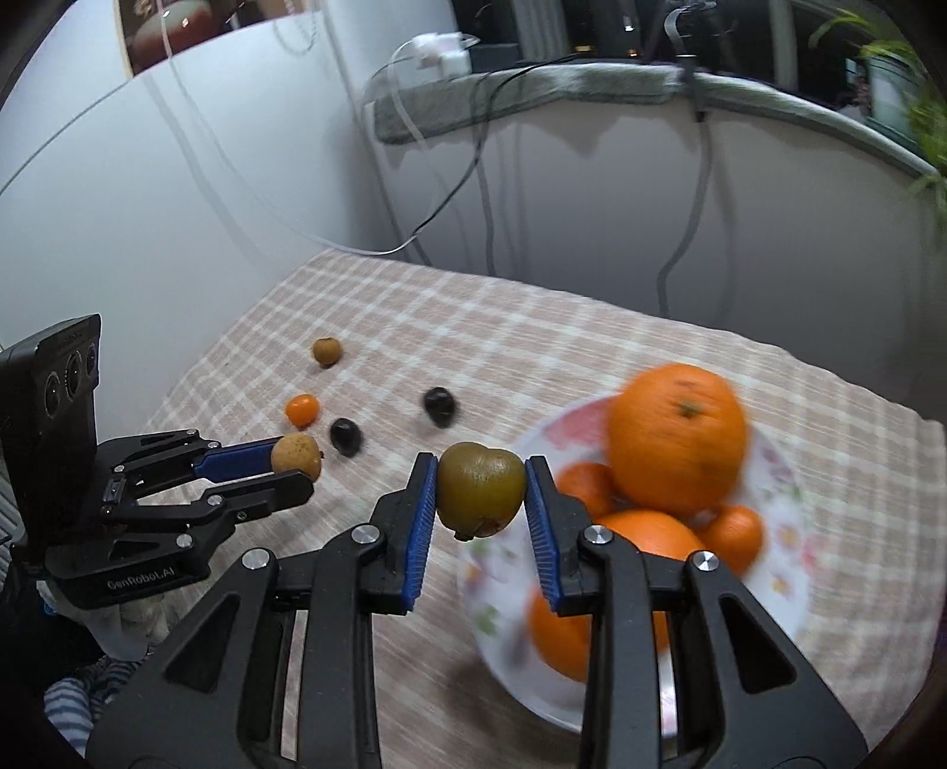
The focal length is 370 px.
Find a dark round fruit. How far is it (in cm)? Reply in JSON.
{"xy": [343, 433], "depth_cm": 23.1}
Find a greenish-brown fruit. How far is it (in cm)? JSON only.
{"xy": [481, 484], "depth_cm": 10.9}
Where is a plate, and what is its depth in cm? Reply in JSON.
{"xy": [495, 569], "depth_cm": 14.9}
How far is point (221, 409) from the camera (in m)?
0.300
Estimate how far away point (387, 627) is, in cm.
15.4
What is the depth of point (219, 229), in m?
0.362
